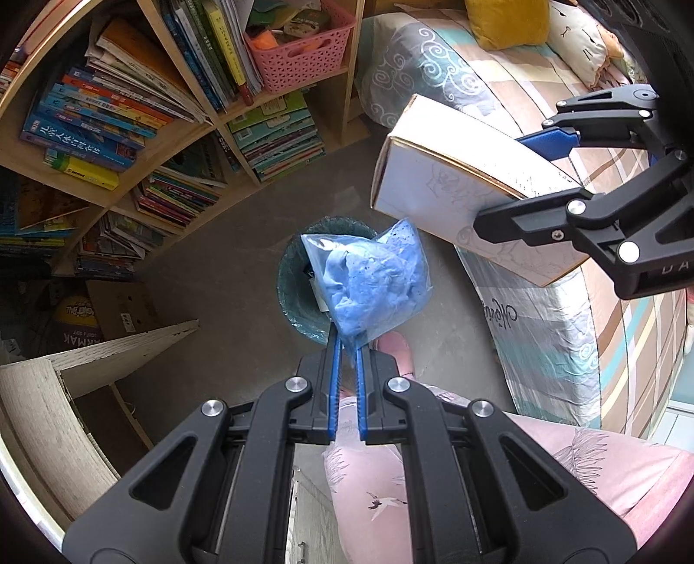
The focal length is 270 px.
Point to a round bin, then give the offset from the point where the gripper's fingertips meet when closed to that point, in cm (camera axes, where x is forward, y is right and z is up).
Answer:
(295, 278), offset (45.3, -11.7, 1.9)

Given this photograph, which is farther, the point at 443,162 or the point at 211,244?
the point at 211,244

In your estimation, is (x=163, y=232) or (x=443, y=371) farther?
(x=443, y=371)

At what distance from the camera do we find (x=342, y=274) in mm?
102

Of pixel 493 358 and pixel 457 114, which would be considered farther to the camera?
pixel 493 358

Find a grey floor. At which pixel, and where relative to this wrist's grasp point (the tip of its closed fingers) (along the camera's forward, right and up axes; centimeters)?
[243,234], offset (64.0, -32.2, 14.6)

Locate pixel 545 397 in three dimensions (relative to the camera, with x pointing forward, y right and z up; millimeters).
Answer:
(508, 525, -337)

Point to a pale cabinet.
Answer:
[48,412]

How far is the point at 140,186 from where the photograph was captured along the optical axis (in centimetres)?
46.3

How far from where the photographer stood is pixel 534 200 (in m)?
0.083

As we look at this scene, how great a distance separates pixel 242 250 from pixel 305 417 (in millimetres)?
771

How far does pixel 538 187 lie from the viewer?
0.308 feet

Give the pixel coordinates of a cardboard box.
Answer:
(126, 308)

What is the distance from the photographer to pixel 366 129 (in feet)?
2.645

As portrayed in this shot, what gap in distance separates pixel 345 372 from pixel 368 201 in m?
0.528

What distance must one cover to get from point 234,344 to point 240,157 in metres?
0.537

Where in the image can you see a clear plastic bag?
(369, 282)

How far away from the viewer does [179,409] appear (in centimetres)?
69.7

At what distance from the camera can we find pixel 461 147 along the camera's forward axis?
0.315 feet

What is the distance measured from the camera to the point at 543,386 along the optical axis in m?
0.508

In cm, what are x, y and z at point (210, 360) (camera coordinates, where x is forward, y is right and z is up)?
(73.0, -43.6, -28.1)

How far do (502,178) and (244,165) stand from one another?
64.8 cm

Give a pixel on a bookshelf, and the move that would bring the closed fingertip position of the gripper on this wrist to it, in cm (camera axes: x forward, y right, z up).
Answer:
(217, 126), offset (28.0, -24.9, 31.0)
